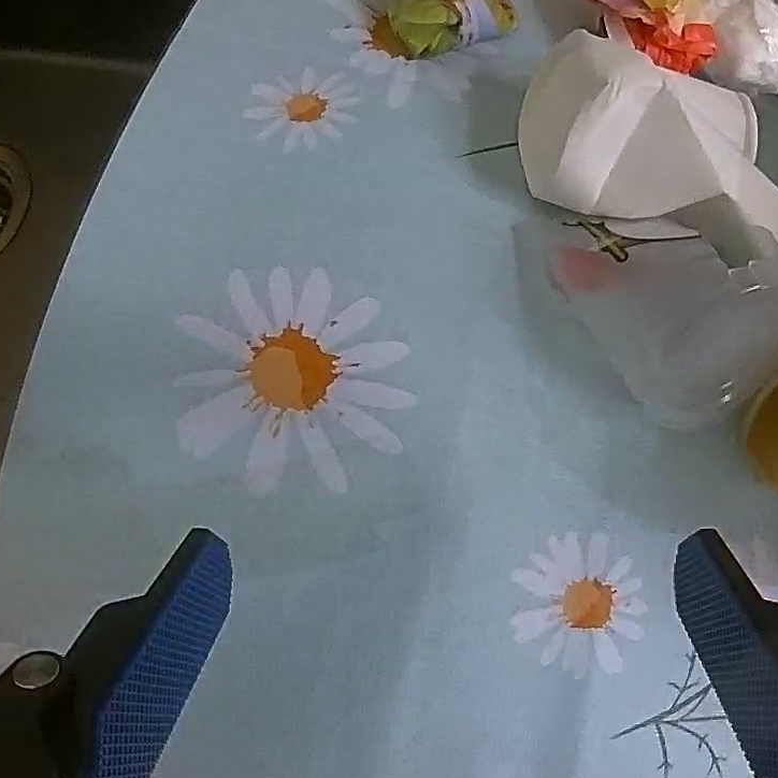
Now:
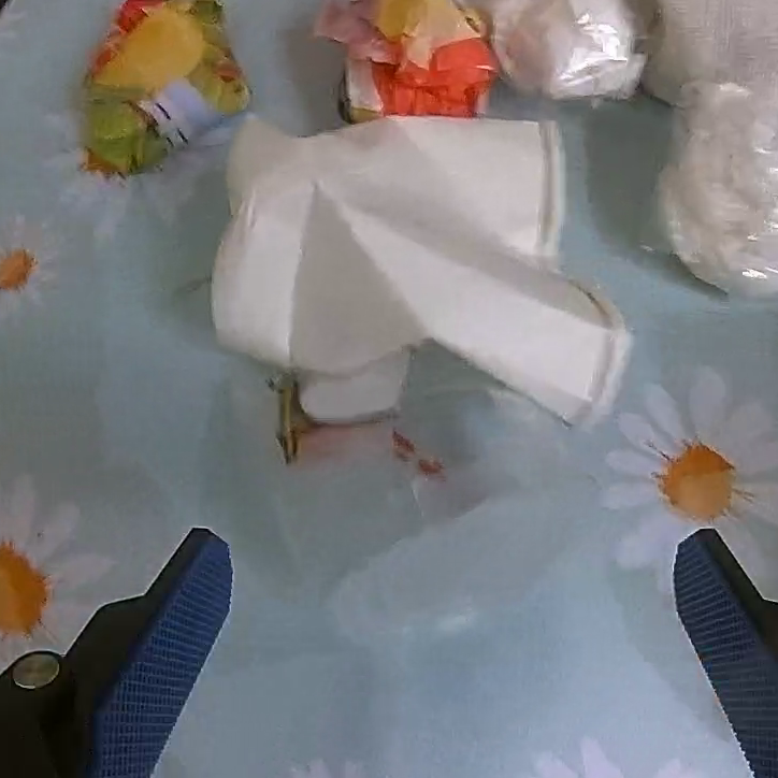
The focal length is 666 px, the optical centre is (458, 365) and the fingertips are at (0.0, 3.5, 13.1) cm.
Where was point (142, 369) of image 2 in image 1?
[439, 202]
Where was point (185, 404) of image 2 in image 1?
[481, 235]
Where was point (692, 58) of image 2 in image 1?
out of view
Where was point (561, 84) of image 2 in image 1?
[746, 71]
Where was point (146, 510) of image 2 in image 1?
[445, 313]
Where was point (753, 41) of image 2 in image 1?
out of view
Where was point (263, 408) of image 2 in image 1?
[554, 244]
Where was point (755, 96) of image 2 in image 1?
out of view
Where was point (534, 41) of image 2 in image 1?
[729, 37]
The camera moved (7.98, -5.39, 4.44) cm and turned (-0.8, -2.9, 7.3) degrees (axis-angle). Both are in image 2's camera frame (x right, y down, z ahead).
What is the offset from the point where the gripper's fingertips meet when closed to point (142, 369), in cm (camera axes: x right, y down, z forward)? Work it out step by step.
Match in image 1: (439, 202)
Lens distortion: too large to triangulate
Estimated depth ≈ 15.9 cm
Right of the camera ≈ -8.2 cm
Down from the camera ≈ 0.1 cm
Offset = (right, down, depth) - fingertips = (-8.2, 0.1, 15.9) - (0.0, 3.5, 13.1) = (-8.2, -3.4, 2.8) cm
If I closed now, would that point be between the fingertips? no
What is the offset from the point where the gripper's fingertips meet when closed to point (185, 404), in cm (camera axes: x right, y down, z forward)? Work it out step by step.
Match in image 1: (481, 235)
Lens distortion: large, but it has little effect on this depth
Without the rotation = (481, 235) rotated by (0.8, 2.9, -7.3) degrees = (497, 221)
Disparity in x = 497 - 185 = 312 px
Pixels from centre = 497 - 458 = 39 px
Depth = (focal length · move right - pixels from centre · move ahead) / disparity = (666 · 7.98 - 39 · 4.44) / 312 = (5314.68 - 173.16) / 312 = 5141.52 / 312 = 16.5 cm
Right of the camera ≈ -7.2 cm
Down from the camera ≈ 1.0 cm
Offset = (right, down, depth) - fingertips = (-7.2, 1.0, 16.5) - (0.0, 3.5, 13.1) = (-7.2, -2.5, 3.4) cm
If I closed now, would that point be between the fingertips? no
